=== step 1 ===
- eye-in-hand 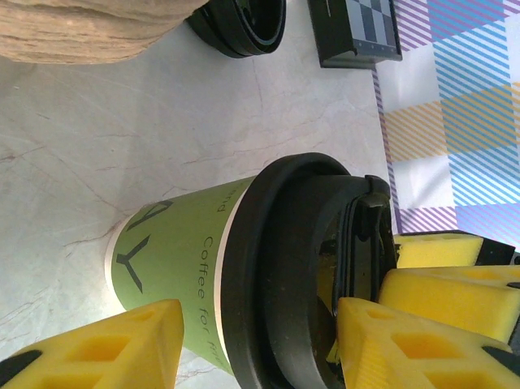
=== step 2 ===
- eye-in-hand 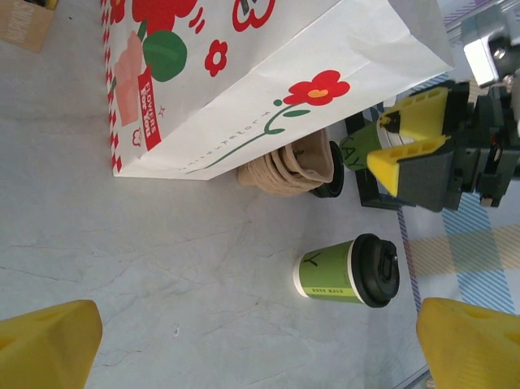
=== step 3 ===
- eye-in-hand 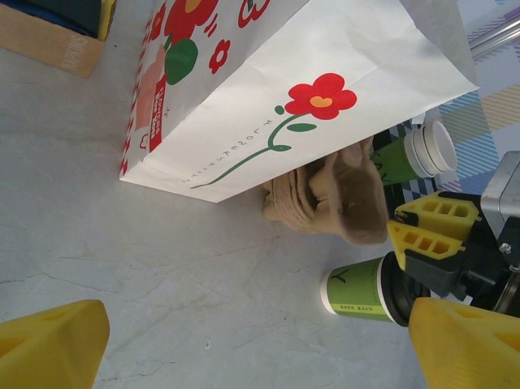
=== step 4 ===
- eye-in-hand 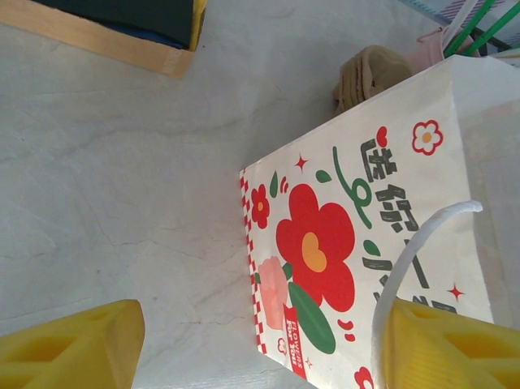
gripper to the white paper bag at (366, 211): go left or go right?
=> Right
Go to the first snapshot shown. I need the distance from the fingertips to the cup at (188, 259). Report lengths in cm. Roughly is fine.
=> 3 centimetres
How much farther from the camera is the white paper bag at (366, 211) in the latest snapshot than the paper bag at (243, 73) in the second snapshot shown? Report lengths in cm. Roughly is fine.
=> 3 centimetres
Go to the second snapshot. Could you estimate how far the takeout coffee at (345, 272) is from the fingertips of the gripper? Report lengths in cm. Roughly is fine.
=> 30 centimetres
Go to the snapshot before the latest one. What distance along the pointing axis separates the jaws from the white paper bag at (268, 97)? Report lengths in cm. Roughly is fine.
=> 13 centimetres
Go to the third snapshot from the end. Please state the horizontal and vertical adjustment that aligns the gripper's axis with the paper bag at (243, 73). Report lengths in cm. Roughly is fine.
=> 1 centimetre to the left, then 6 centimetres up
